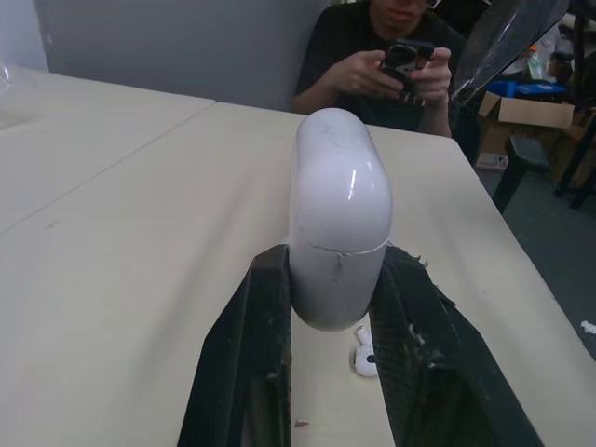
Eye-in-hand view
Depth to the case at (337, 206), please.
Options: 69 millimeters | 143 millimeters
69 millimeters
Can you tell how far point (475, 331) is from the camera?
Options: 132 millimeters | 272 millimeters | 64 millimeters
64 millimeters
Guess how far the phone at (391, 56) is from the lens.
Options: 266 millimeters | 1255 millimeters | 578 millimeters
578 millimeters
